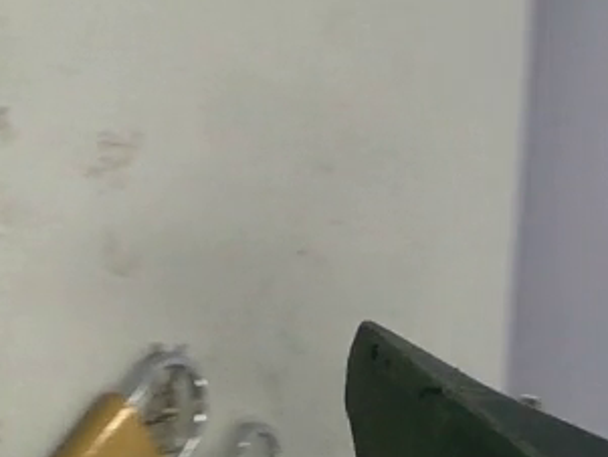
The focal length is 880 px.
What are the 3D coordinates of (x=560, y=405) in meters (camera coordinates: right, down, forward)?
(0.222, 0.159, 0.850)

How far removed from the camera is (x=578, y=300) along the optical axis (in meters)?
0.854

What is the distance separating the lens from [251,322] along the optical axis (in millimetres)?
490

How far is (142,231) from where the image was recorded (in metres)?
0.411

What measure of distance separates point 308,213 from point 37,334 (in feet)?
0.722

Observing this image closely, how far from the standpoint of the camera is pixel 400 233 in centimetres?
64.3

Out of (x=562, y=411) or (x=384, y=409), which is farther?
(x=562, y=411)

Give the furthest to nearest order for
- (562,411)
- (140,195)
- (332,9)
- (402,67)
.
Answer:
(562,411) → (402,67) → (332,9) → (140,195)

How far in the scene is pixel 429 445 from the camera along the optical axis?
4.48 inches

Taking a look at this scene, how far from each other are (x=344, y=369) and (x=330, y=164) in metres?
0.131

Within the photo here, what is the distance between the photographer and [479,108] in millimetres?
752

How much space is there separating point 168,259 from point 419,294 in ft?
0.936

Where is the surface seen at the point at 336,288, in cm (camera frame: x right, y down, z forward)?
(1.7, 3.8, 56.9)

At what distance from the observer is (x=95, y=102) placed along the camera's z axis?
383 millimetres

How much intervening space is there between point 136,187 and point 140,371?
0.289 feet

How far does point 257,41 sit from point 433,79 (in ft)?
0.734

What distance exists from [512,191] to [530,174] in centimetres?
7.8

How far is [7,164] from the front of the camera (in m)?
0.340

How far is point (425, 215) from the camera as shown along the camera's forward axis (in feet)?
2.218

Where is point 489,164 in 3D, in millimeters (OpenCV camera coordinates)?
(148, -53, 778)

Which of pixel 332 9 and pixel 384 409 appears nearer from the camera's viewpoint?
pixel 384 409

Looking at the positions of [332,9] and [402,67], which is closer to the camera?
[332,9]

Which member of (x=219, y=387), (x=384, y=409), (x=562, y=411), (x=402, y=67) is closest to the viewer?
(x=384, y=409)
